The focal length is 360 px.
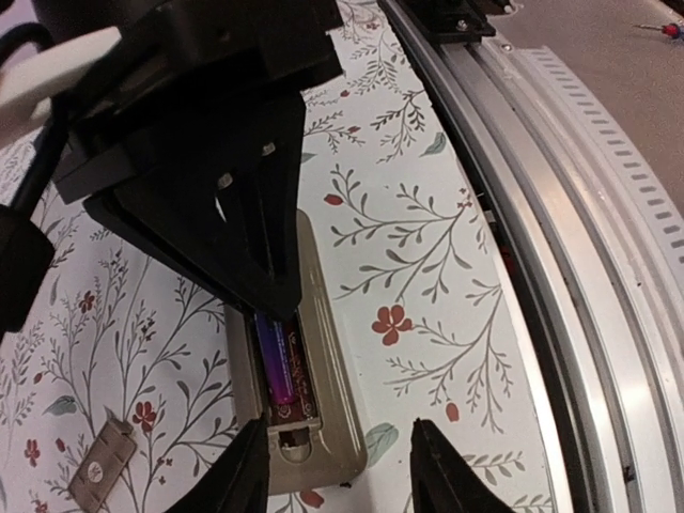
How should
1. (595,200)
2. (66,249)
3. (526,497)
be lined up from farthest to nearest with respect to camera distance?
(66,249) > (595,200) > (526,497)

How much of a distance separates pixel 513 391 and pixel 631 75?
0.331 meters

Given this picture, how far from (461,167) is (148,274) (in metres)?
0.199

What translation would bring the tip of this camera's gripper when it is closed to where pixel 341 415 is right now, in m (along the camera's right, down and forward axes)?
(0.001, 0.010, 0.034)

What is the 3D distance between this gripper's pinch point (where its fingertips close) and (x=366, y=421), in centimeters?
5.5

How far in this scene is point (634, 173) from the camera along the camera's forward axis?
188mm

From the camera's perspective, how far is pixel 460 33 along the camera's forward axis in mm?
276

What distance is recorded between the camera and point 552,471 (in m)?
0.119

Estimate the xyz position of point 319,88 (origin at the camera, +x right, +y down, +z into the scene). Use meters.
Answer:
(-0.015, -0.127, 0.264)

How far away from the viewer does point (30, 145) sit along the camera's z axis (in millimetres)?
312

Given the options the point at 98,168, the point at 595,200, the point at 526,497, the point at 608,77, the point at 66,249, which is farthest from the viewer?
the point at 608,77

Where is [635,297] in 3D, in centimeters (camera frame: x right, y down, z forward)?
(15.9, 2.5, 15.0)

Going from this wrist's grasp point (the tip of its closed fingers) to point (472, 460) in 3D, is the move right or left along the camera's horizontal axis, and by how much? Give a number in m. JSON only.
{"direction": "right", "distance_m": 0.056}

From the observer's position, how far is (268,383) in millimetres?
133

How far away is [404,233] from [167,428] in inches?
6.12

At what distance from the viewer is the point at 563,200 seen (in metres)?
0.187

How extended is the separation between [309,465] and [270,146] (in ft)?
0.367

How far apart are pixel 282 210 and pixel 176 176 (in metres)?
0.052

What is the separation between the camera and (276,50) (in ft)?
0.222

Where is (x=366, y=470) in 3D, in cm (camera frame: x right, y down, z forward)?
(1.1, 9.1, 13.2)

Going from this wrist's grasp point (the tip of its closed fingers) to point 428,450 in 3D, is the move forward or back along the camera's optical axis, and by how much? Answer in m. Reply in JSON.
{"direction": "back", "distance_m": 0.019}

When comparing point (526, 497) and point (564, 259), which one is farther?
point (564, 259)

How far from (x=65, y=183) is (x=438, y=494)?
13.4 cm

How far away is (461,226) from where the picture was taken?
186mm

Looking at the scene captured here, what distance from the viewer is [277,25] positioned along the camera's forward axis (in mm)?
66

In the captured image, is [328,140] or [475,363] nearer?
[475,363]
